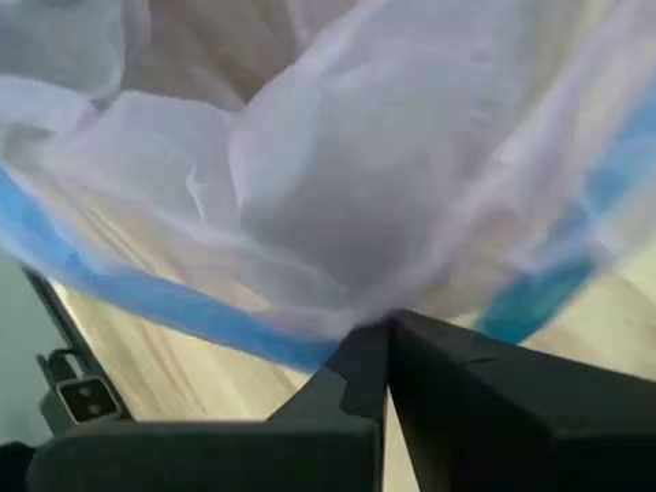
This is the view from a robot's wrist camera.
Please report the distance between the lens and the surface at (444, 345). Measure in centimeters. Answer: 7.3
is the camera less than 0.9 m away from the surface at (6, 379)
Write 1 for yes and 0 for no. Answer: 0
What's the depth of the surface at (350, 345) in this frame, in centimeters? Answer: 8.4
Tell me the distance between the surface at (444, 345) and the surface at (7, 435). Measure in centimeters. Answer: 193.2
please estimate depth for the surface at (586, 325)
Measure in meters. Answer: 0.279
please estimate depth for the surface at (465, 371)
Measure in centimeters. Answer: 6.0
